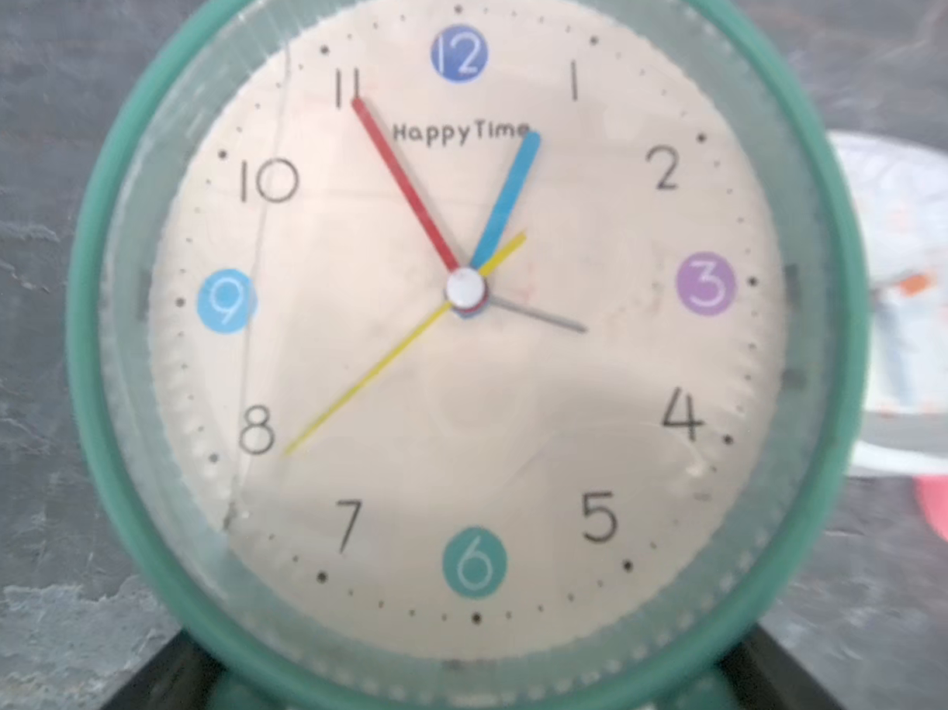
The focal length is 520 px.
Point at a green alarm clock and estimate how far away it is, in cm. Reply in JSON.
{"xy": [470, 301], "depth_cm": 9.1}
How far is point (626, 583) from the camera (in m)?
0.08
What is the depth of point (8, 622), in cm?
14.4
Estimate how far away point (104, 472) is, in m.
0.08
